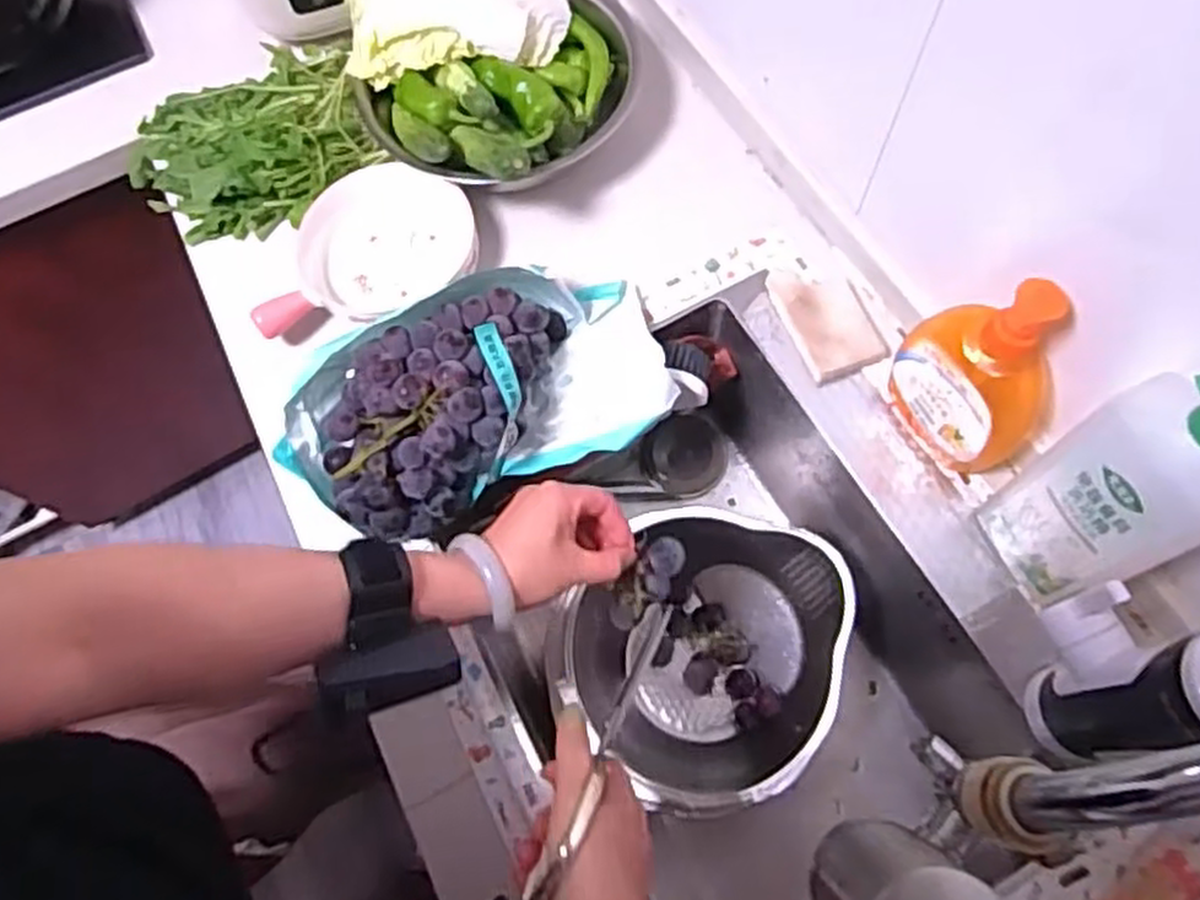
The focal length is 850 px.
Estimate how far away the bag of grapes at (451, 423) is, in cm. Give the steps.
Edges: (287, 469), (625, 285)
Real size ≈ 30.0 cm
Size in pixels = sqrt((625 - 287)^2 + (469 - 285)^2) = 385 px
Depth = focal length * real size / size in pixels = 850 * 30.0 / 385 = 66.2 cm
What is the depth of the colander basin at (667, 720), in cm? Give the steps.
Edges: (544, 661), (846, 661)
Real size ≈ 26.0 cm
Size in pixels = 846 - 544 = 302 px
Depth = focal length * real size / size in pixels = 850 * 26.0 / 302 = 73.2 cm
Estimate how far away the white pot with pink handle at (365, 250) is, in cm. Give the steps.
Edges: (251, 313), (472, 207)
Real size ≈ 22.4 cm
Size in pixels = sqrt((472 - 251)^2 + (313 - 207)^2) = 245 px
Depth = focal length * real size / size in pixels = 850 * 22.4 / 245 = 77.7 cm
